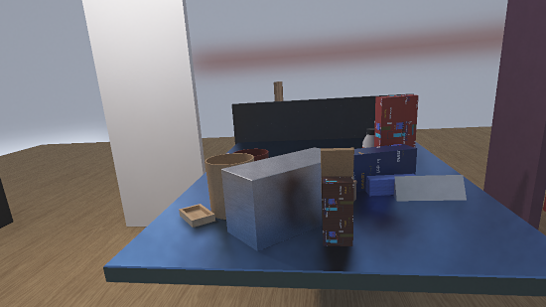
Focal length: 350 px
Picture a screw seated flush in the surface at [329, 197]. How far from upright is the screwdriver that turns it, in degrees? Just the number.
90
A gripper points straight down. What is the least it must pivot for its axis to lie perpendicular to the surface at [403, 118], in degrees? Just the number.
90
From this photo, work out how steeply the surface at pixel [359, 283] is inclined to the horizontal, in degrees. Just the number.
90
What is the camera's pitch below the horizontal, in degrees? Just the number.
13
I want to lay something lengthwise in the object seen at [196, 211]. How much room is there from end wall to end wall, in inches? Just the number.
2.5
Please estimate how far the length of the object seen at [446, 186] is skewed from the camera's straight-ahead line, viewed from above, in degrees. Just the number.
84
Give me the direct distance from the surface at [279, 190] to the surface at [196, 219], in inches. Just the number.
7.8
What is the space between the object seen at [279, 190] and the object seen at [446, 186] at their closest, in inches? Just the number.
4.8
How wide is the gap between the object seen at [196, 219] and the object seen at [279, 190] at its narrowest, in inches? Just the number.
2.5
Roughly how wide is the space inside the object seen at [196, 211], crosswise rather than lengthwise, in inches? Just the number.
1.5
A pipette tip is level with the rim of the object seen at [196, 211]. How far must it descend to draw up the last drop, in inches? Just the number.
0.3
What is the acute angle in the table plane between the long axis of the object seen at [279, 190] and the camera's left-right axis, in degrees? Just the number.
37
